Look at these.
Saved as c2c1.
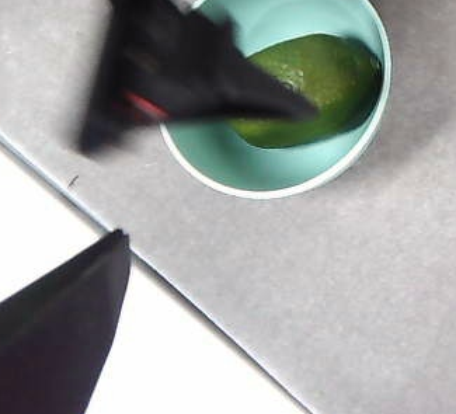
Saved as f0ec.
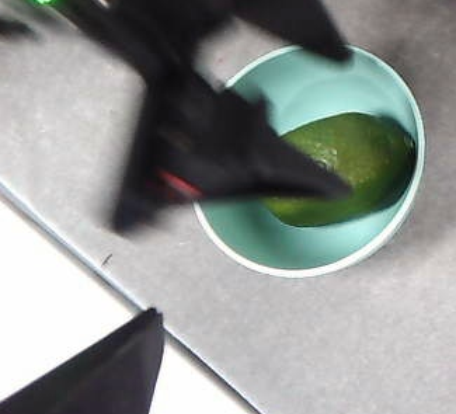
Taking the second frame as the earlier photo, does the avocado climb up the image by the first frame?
yes
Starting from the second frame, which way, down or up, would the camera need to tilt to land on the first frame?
down
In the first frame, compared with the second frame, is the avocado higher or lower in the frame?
higher
